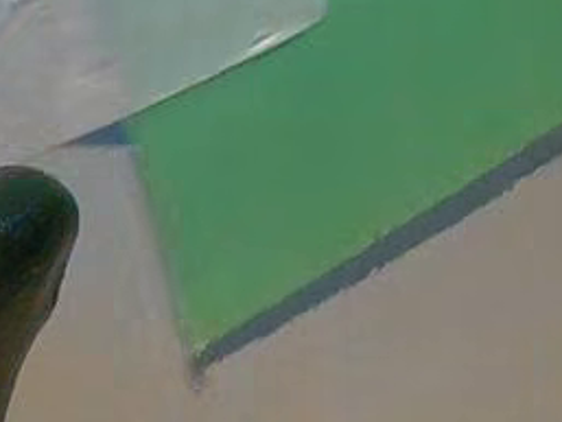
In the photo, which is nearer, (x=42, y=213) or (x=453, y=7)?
(x=42, y=213)

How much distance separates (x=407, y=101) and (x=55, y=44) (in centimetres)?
14.7

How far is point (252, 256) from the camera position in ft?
1.060

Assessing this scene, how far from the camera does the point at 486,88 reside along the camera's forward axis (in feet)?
1.201

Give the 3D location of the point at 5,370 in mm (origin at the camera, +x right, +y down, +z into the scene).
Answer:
(-27, 16, 89)

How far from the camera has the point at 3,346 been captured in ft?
0.284

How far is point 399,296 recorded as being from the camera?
15.49 inches

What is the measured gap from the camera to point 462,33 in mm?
342

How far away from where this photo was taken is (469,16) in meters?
0.339

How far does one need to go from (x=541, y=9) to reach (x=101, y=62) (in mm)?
200

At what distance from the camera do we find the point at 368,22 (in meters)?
0.309

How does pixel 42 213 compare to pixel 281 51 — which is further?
pixel 281 51

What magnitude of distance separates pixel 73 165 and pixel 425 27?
14.3 centimetres

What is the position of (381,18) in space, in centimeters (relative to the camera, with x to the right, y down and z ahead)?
(3.5, -6.8, 31.2)

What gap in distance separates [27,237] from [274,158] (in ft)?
0.727

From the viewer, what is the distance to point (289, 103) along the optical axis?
0.993 feet

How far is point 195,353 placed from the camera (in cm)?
32.7

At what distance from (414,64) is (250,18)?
3.22 inches

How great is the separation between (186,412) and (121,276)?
74 mm

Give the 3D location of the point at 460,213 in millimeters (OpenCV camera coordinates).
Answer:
(78, 1, 396)
